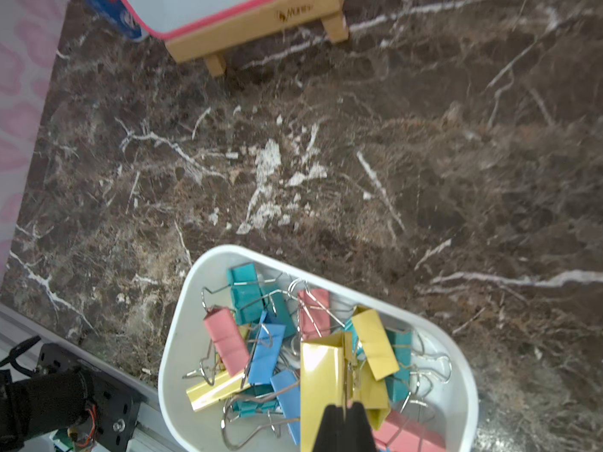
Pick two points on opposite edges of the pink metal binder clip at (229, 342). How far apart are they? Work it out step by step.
Real size ≈ 5.4 cm
Opposite edges: (213, 308), (242, 370)
Size in the image = √((242 - 213)² + (370 - 308)²) = 68 px
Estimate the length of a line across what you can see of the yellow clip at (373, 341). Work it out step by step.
Real size ≈ 4.9 cm
Opposite edges: (362, 312), (387, 375)
Size in the image = √((387 - 362)² + (375 - 312)²) = 68 px
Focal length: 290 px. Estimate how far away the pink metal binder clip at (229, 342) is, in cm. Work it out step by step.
Depth = focal length × real size / size in the image = 290 × 5.4 / 68 = 23.0 cm
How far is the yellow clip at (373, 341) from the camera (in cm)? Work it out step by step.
Depth = focal length × real size / size in the image = 290 × 4.9 / 68 = 20.9 cm
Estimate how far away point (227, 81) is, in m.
0.348
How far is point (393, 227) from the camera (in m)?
0.261
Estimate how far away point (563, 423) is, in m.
0.206
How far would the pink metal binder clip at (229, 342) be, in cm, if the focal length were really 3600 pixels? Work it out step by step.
Depth = focal length × real size / size in the image = 3600 × 5.4 / 68 = 285.9 cm
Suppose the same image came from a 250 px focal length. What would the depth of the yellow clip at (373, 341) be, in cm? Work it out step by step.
Depth = focal length × real size / size in the image = 250 × 4.9 / 68 = 18.0 cm
